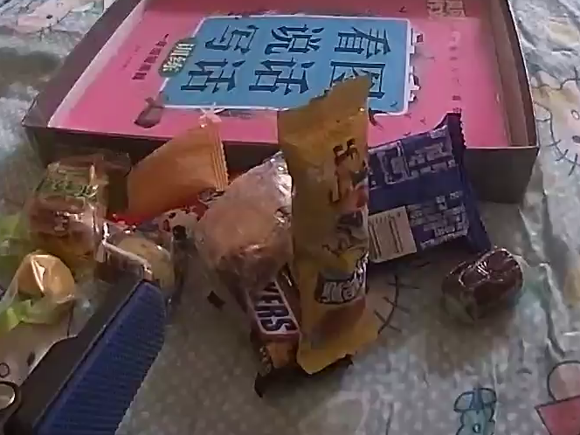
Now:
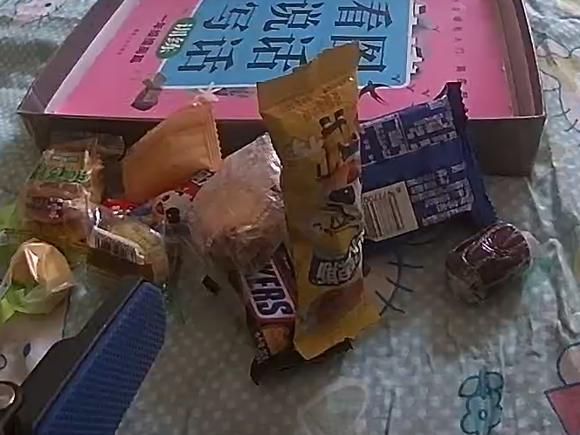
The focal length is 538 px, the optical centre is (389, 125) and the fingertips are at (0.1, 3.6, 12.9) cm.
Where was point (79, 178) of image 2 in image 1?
[86, 193]
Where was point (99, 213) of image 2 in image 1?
[106, 228]
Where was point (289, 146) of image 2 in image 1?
[304, 172]
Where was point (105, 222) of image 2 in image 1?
[112, 237]
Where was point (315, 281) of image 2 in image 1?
[321, 300]
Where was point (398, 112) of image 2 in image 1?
[400, 140]
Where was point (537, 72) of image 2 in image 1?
[531, 102]
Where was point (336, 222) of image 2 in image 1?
[344, 244]
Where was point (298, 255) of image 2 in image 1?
[303, 274]
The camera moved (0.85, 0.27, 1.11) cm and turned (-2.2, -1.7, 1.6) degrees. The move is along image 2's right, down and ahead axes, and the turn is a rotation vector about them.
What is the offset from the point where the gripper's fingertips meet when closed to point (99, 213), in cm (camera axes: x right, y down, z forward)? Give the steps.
Same point in image 1: (106, 228)
Lens distortion: too large to triangulate
Depth ≈ 23.0 cm
Right of the camera ≈ -14.0 cm
Down from the camera ≈ 4.2 cm
Offset = (right, down, depth) - fingertips = (-14.0, 4.2, 23.0) - (0.1, 3.6, 12.9) = (-14.1, 0.6, 10.1) cm
Between the fingers? no
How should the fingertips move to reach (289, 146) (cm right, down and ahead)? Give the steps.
Same point in image 1: (304, 172)
Lens distortion: small
Without the rotation = (304, 172) rotated by (2.2, 1.7, -1.6) degrees = (322, 153)
Disparity in x = 322 - 289 = 33 px
Pixels from centre = 322 - 389 = -67 px
Depth = (focal length × move right - pixels from centre × move ahead) / disparity = (538 × 0.85 - (-67) × 1.11) / 33 = (457.3 - (-74.37)) / 33 = 531.67 / 33 = 16.1 cm
Right of the camera = (x - centre x) × depth / focal length = (289 - 389) × 16.1 / 538 = -3.0 cm
Down from the camera = (y - centre y) × depth / focal length = (146 - 125) × 16.1 / 538 = 0.6 cm
Offset = (right, down, depth) - fingertips = (-3.0, 0.6, 16.1) - (0.1, 3.6, 12.9) = (-3.1, -3.0, 3.2) cm
Between the fingers? no
